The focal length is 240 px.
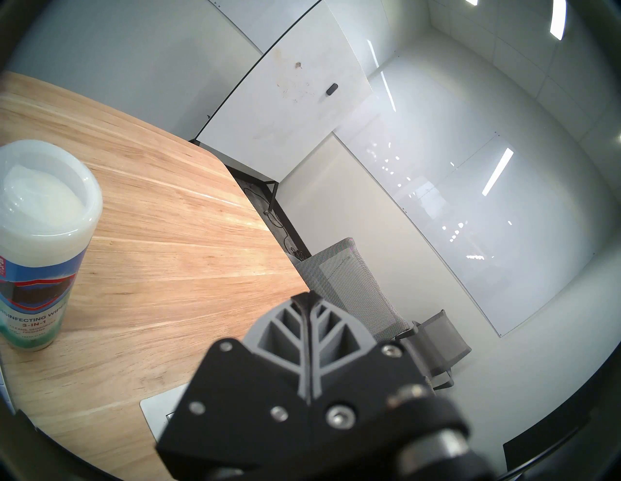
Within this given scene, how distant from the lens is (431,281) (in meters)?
2.21

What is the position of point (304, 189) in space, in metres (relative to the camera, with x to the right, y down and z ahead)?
(-0.028, -0.571, 2.985)

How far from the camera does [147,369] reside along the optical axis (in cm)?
28.7

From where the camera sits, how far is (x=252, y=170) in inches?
111.68

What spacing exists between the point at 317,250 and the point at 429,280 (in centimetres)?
125.9

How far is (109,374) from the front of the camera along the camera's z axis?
0.24m

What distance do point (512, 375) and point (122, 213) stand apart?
2909mm

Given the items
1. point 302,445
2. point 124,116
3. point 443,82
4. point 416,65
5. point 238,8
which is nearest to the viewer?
point 302,445

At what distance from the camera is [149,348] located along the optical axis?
30.9 cm

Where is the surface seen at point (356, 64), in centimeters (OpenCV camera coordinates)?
(46.6, -159.1, 204.6)

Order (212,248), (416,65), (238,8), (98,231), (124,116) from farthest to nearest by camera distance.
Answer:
(416,65), (238,8), (124,116), (212,248), (98,231)

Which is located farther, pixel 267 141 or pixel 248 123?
pixel 267 141

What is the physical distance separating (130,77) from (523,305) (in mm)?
3704

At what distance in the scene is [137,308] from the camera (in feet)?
1.10

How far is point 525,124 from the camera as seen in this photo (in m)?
1.88

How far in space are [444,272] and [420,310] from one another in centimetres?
44.3

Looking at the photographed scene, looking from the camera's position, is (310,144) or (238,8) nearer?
(238,8)

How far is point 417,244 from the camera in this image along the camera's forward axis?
2300 mm

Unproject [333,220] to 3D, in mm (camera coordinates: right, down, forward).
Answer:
(310, -163, 2760)

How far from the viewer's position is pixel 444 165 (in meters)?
2.25

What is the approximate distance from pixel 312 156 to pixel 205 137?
4.642 ft

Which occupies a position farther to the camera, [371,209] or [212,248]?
[371,209]

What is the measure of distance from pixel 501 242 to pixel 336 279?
6.254ft
